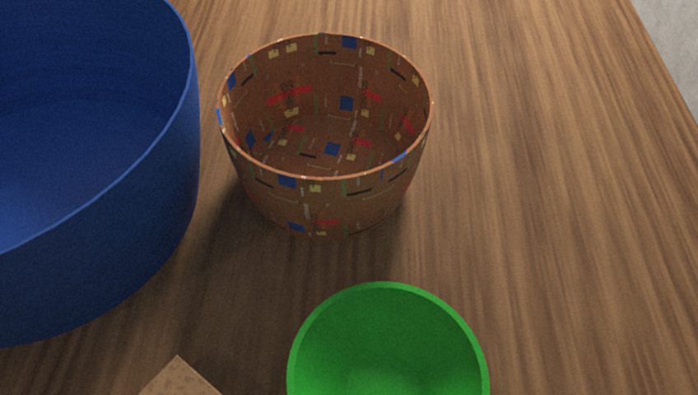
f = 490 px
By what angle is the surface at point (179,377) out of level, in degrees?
roughly 0 deg
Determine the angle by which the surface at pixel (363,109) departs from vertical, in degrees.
roughly 12 deg
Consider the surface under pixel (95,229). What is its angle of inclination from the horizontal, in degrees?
roughly 83 deg
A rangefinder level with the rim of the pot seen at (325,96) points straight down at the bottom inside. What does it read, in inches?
roughly 2.6 in
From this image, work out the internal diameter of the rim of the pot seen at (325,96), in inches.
roughly 4.9 in
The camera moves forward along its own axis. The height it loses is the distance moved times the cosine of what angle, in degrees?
roughly 37 deg
